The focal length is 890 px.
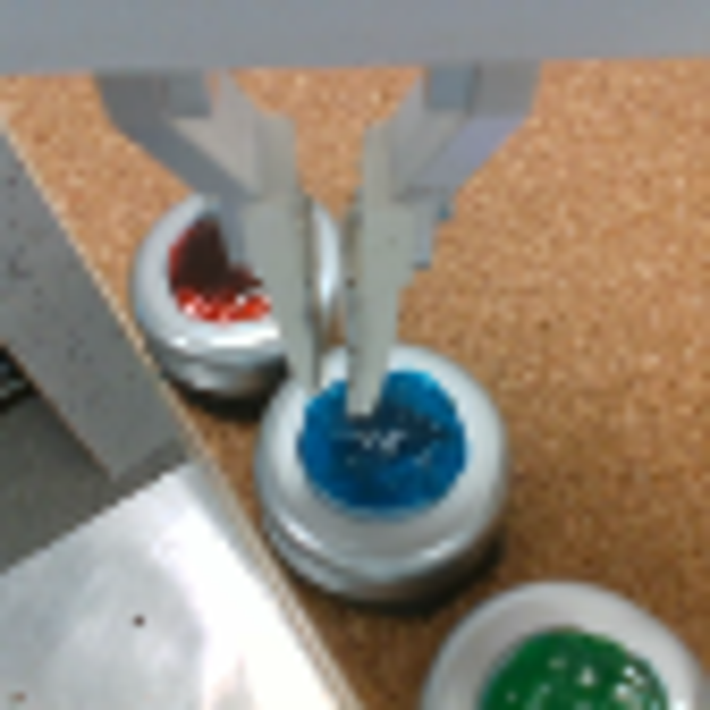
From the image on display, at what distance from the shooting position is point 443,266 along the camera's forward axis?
0.31m

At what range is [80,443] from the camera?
5.804 ft

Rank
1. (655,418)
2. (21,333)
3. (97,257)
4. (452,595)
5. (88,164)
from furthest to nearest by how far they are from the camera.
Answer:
(21,333), (88,164), (97,257), (655,418), (452,595)

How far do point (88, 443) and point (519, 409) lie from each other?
1431 millimetres

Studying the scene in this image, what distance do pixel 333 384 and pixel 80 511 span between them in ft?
5.16

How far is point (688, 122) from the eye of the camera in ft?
1.09

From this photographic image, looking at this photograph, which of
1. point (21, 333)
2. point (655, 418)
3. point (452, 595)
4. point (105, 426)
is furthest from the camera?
point (105, 426)

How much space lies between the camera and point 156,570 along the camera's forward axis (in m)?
0.71

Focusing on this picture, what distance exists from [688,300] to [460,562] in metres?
0.13

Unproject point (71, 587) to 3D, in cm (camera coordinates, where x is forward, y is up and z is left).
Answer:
(70.7, -18.3, 23.0)

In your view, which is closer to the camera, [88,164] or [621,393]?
[621,393]

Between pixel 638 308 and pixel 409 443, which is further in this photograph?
pixel 638 308

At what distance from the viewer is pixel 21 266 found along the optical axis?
1.28m

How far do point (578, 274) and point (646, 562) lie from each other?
10.0cm

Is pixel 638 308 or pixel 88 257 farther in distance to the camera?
pixel 88 257

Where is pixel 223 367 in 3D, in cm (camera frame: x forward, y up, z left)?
(26.0, -0.3, 4.1)

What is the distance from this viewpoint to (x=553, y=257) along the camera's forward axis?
0.31 m

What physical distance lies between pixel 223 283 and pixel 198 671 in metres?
0.48

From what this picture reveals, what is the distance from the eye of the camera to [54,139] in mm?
357

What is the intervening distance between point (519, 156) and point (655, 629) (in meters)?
0.18

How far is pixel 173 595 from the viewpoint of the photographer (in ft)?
2.28

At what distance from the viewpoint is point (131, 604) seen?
696 millimetres

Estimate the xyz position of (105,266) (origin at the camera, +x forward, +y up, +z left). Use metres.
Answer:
(0.322, 0.032, 0.093)
